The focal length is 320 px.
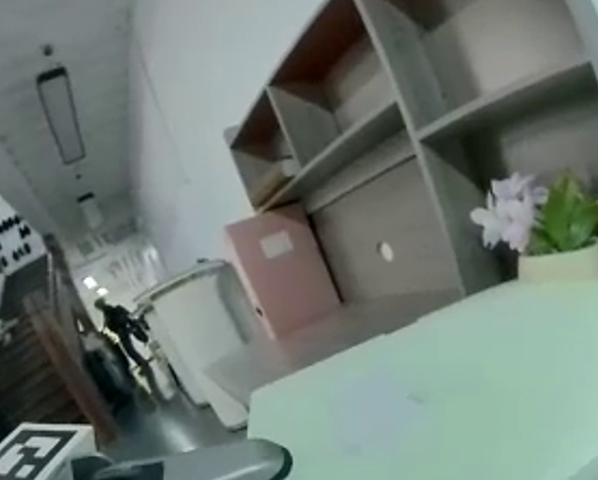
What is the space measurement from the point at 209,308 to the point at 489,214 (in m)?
1.335

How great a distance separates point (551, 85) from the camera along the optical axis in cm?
31.2

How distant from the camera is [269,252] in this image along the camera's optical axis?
921 mm

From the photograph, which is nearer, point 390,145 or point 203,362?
point 390,145

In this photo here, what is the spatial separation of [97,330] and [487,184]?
4773 millimetres

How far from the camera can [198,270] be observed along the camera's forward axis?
151.2 centimetres

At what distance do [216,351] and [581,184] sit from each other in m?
1.477

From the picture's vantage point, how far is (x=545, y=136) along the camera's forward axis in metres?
0.407

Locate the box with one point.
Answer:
(476,379)

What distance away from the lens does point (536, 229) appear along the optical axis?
0.333 metres

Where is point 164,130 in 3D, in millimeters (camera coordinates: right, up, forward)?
(-843, 708, 2171)

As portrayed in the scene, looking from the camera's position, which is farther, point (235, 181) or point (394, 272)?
point (235, 181)

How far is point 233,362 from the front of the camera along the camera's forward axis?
0.793 m

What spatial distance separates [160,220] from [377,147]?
3.114 meters

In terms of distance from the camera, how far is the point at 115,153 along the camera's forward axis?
144.31 inches

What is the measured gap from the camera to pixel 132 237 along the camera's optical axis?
5444 millimetres

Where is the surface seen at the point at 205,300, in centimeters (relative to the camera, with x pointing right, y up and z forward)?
(-42.9, -25.5, 151.1)

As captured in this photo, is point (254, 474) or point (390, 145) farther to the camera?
point (390, 145)
